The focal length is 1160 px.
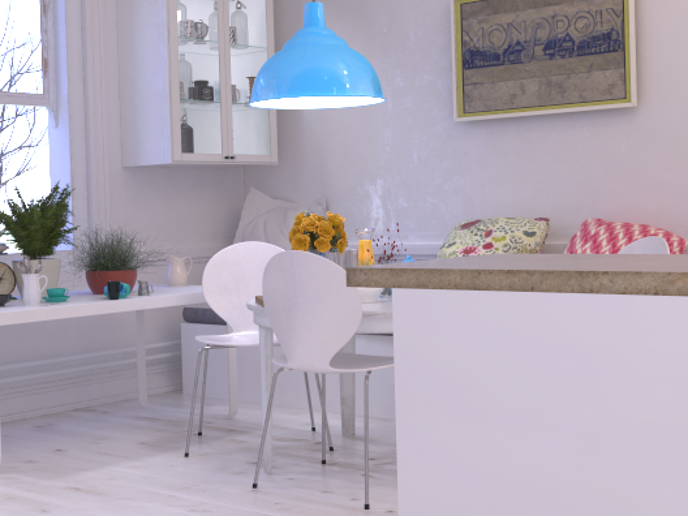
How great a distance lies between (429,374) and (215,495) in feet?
5.47

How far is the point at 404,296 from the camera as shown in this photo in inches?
102

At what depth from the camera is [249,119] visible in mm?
6347

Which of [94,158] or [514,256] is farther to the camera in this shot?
[94,158]

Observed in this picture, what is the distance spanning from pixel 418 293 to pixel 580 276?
0.39 meters

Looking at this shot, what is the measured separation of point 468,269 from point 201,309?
378cm

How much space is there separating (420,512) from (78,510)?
1655 millimetres

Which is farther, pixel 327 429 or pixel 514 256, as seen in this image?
pixel 327 429

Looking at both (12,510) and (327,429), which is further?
(327,429)

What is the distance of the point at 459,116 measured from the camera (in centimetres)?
583

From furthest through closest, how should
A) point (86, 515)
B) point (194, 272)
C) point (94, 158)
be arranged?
point (194, 272) → point (94, 158) → point (86, 515)

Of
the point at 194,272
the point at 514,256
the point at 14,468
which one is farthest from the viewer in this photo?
the point at 194,272

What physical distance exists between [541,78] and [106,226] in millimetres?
2359

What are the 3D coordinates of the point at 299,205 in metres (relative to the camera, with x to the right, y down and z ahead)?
(-0.26, -0.30, 6.62)

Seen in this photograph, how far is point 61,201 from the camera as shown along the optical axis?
506 cm

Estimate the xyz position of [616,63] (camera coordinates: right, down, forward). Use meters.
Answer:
(1.24, -0.89, 5.29)

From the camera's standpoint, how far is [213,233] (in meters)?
6.68

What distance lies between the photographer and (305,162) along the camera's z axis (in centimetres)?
658

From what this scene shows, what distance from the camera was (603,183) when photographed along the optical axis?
17.8ft

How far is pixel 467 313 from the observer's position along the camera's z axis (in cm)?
249

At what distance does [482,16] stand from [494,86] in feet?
1.17

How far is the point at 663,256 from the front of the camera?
280 centimetres

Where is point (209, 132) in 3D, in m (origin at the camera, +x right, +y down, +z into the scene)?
(-0.72, -0.67, 6.11)
